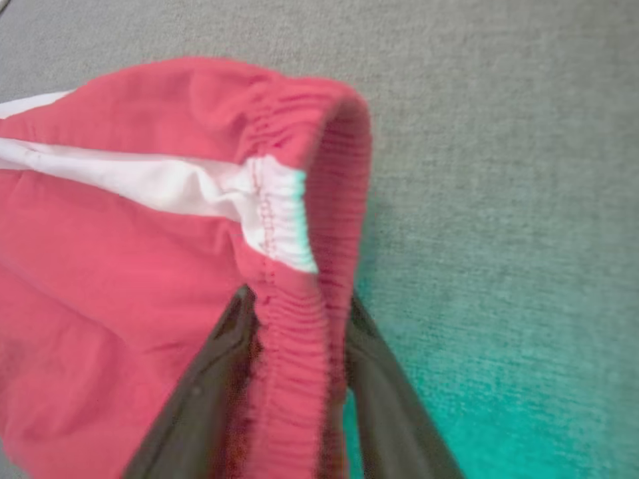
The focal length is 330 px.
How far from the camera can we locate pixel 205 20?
15.2cm

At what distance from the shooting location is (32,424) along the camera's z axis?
4.63 inches

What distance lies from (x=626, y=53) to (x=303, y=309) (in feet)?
0.370

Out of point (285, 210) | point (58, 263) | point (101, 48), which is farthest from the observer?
point (101, 48)

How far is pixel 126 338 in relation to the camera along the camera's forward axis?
4.47 inches

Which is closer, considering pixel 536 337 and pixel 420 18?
pixel 536 337

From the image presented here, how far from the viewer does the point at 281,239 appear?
0.082 m

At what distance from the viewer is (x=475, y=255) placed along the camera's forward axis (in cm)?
9.3

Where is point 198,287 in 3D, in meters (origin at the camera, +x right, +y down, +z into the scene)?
(-0.043, 0.017, 0.113)

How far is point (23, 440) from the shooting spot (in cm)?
11.8

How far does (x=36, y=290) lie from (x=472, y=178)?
185 millimetres

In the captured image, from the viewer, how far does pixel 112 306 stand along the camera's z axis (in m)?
0.119

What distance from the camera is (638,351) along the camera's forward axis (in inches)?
3.07

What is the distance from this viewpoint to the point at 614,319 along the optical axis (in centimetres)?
8.1

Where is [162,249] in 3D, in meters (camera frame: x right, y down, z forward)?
(-0.061, 0.004, 0.123)

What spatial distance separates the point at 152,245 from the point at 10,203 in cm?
10.1

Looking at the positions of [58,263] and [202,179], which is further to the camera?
[58,263]

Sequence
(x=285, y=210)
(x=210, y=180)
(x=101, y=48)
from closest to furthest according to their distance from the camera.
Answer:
(x=285, y=210) → (x=210, y=180) → (x=101, y=48)

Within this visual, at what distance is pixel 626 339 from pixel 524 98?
6.8 cm

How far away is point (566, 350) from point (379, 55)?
0.343 ft

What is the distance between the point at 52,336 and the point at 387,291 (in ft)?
0.462

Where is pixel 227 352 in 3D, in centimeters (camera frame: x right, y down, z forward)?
(-2.2, 2.7, 7.6)

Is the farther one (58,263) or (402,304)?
(58,263)
